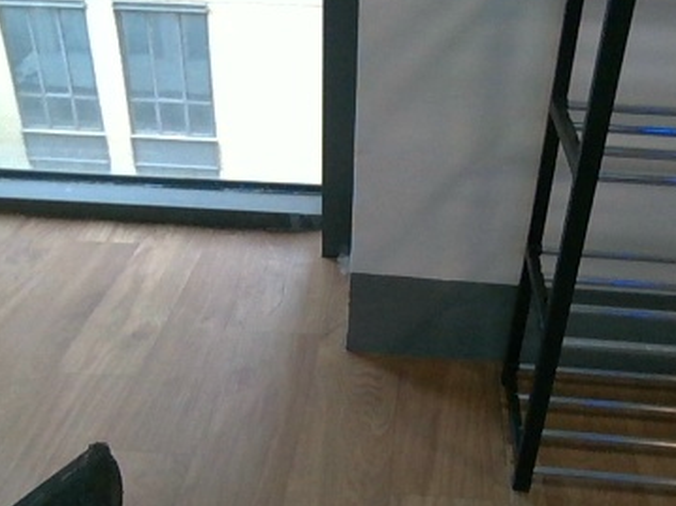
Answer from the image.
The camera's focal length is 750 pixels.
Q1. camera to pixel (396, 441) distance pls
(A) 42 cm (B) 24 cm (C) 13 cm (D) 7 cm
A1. (D)

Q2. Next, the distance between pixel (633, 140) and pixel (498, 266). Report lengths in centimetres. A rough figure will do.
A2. 2 cm

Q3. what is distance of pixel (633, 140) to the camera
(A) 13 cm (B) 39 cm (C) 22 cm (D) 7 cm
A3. (D)

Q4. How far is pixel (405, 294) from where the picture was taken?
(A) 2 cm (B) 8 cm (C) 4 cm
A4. (B)

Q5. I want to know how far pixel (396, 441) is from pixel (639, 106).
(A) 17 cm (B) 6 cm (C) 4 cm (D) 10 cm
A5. (C)

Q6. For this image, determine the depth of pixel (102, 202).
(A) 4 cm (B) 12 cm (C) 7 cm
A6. (B)

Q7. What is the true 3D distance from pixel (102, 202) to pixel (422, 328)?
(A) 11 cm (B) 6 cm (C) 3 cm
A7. (B)

